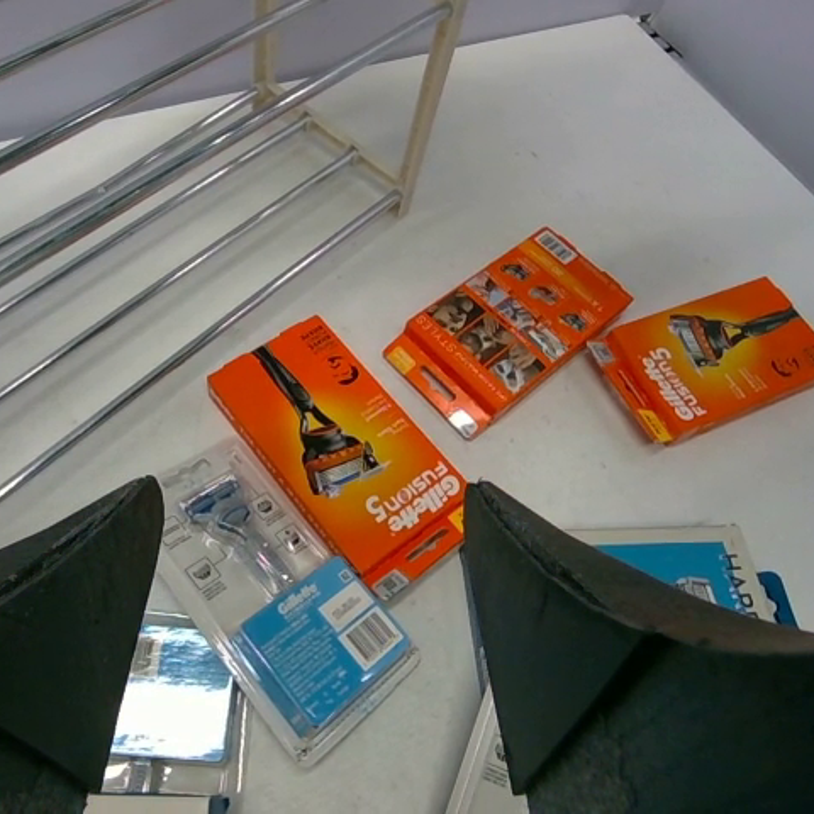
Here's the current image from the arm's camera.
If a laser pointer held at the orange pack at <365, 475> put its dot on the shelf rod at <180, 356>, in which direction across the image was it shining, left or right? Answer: left
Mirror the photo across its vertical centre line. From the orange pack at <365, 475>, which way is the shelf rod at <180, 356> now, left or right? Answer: right
